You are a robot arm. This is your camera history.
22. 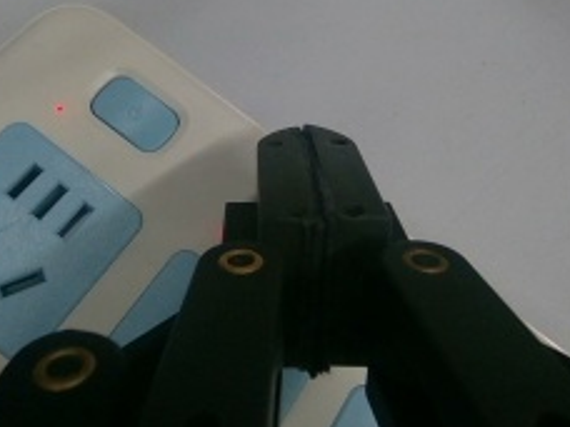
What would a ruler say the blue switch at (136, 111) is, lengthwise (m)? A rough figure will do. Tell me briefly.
Roughly 0.02 meters at its longest.
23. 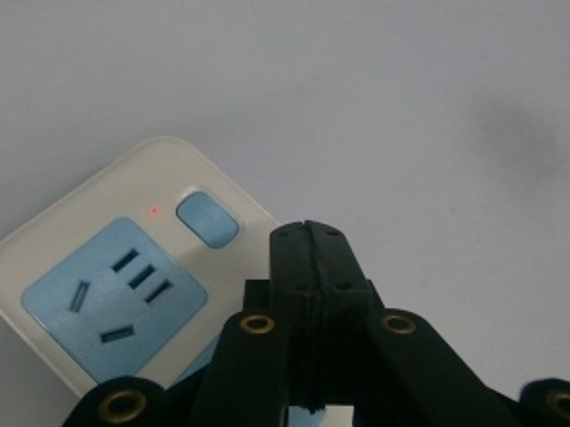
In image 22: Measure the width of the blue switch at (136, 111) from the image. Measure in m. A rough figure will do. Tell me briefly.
Around 0.01 meters across.
